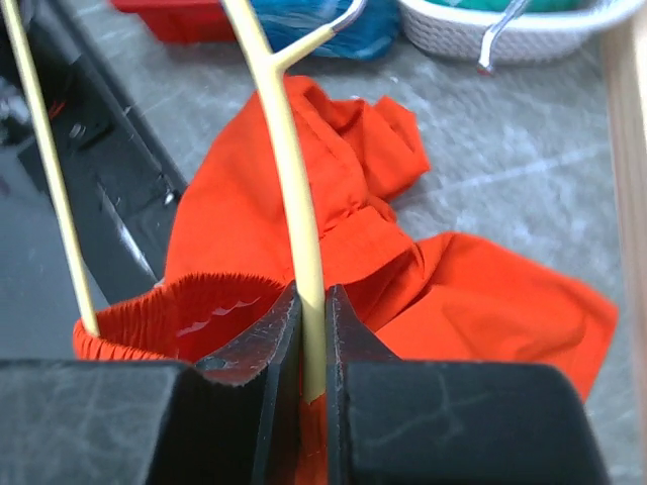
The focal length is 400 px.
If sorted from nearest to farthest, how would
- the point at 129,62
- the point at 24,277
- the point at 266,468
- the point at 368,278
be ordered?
the point at 266,468, the point at 368,278, the point at 24,277, the point at 129,62

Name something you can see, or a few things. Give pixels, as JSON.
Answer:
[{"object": "thin yellow curved clothes hanger", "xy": [288, 182]}]

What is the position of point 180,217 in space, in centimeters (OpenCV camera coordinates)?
(-12.5, -1.9, 32.9)

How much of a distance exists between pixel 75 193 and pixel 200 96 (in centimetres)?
18.0

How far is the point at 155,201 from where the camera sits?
43.5 cm

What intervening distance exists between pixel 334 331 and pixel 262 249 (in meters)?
0.237

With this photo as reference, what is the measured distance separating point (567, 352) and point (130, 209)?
1.511 feet

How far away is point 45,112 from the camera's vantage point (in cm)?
45.7

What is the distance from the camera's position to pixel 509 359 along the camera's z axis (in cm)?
34.4

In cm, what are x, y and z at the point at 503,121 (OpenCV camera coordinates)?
(18.3, -12.6, 41.9)

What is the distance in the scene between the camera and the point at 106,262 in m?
0.425

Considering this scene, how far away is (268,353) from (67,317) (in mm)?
434

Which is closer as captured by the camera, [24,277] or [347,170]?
[347,170]

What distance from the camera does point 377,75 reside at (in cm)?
44.5

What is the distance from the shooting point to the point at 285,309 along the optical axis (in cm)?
11.0

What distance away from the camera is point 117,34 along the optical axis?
494 mm

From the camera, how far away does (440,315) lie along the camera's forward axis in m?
0.332

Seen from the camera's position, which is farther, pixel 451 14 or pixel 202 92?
pixel 202 92
